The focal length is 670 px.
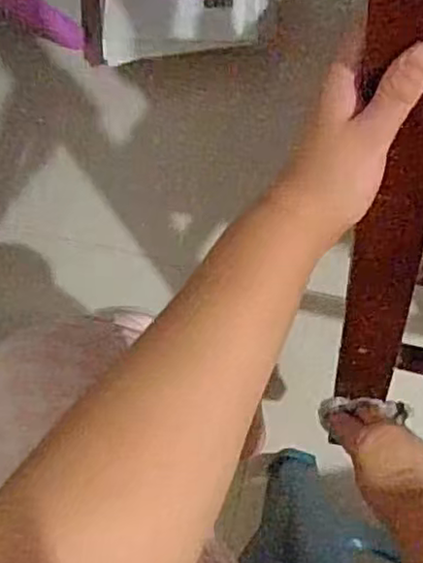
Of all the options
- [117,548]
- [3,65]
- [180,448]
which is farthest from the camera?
[3,65]

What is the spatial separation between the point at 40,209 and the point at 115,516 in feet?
2.711

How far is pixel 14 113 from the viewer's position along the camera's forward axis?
3.385 feet

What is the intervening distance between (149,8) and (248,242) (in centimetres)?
66.3

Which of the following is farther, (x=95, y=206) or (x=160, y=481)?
(x=95, y=206)

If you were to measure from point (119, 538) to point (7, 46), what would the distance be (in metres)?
0.877

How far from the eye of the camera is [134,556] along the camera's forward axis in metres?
0.285

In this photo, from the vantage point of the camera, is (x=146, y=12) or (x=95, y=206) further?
(x=95, y=206)

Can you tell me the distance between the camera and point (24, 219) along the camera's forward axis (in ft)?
3.452

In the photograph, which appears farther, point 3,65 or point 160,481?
point 3,65

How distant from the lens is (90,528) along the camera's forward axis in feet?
0.902

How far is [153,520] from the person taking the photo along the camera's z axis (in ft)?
0.964

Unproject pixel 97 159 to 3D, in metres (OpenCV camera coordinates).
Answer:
(-0.169, -0.183, 1.032)

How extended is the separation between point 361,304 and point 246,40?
0.480 metres

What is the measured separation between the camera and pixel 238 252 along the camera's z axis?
1.130ft

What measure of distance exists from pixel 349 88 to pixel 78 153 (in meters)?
0.748

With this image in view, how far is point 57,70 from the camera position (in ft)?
3.314

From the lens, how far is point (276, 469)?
90.3cm

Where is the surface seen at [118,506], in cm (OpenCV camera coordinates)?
(-3.8, 9.5, 28.5)

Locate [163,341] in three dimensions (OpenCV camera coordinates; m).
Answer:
(-0.023, 0.030, 0.333)

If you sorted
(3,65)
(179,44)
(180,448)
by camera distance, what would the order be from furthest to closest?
(3,65) → (179,44) → (180,448)

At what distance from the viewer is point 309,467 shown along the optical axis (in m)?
0.915

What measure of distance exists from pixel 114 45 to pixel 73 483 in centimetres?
75.6
